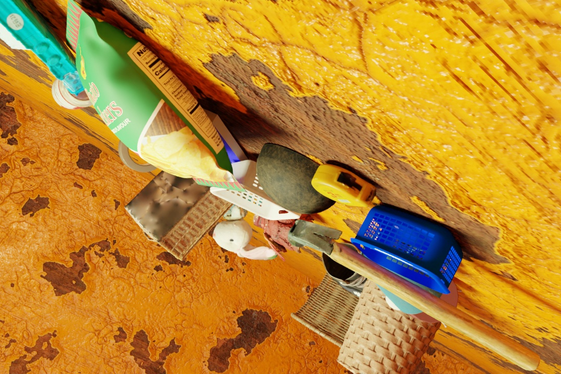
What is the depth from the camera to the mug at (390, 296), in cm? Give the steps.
Opposite edges: (350, 238), (440, 297)
True size parallel to the image plane ≈ 14.9 cm
Apparent size = √((440 - 350)² + (297 - 238)²) = 108 px
Focal length ≈ 480 px
Depth = focal length × true size / apparent size = 480 × 14.9 / 108 = 66.2 cm
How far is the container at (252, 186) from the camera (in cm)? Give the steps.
Opposite edges: (210, 188), (299, 216)
True size parallel to the image plane ≈ 14.2 cm
Apparent size = √((299 - 210)² + (216 - 188)²) = 93 px
Depth = focal length × true size / apparent size = 480 × 14.2 / 93 = 73.3 cm
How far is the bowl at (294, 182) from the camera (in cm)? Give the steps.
Opposite edges: (256, 167), (334, 202)
True size parallel to the image plane ≈ 11.2 cm
Apparent size = √((334 - 256)² + (202 - 167)²) = 85 px
Depth = focal length × true size / apparent size = 480 × 11.2 / 85 = 63.2 cm
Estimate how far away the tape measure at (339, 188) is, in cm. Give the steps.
Opposite edges: (314, 173), (372, 200)
True size parallel to the image plane ≈ 7.2 cm
Apparent size = √((372 - 314)² + (200 - 173)²) = 64 px
Depth = focal length × true size / apparent size = 480 × 7.2 / 64 = 54.0 cm
